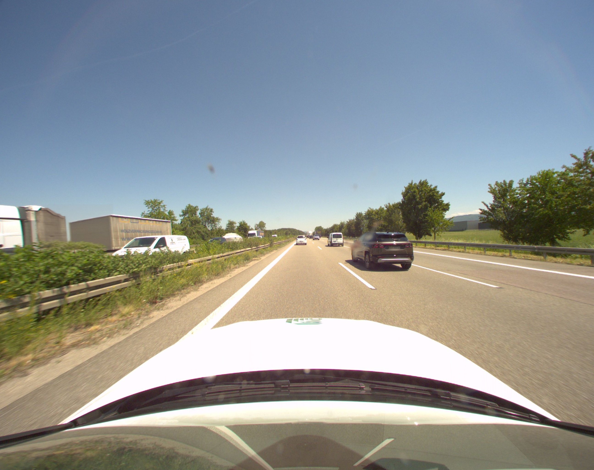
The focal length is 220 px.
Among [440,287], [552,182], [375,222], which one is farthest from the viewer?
[375,222]

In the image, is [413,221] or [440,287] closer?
[440,287]

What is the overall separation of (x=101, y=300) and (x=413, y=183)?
4070 centimetres

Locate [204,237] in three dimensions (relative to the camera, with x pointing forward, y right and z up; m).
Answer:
(57.24, -24.81, -0.88)

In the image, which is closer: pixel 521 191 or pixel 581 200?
pixel 581 200

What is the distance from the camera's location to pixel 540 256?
13.2m

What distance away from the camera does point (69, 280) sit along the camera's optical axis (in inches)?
155

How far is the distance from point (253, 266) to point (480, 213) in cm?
2260

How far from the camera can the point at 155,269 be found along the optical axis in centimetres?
587

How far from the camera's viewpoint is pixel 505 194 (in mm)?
19820

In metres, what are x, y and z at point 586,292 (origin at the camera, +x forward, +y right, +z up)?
(5.56, 7.15, -1.45)

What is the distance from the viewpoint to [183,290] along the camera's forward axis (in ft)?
20.6

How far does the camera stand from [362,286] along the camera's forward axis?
6599mm

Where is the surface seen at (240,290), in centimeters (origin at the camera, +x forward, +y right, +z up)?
(619, -169, -157)

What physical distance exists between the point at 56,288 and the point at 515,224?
27.2 metres

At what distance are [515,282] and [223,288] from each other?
875 cm

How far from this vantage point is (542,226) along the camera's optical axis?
55.9ft

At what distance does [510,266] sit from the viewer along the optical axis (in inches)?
393

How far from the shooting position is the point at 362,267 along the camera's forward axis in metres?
10.3

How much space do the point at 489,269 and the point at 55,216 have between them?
24.3m

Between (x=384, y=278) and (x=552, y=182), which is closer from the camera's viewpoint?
(x=384, y=278)

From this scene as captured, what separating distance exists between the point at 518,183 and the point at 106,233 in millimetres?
33306

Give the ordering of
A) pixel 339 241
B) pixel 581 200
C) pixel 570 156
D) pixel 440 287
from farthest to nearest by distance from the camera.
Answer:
pixel 339 241, pixel 570 156, pixel 581 200, pixel 440 287
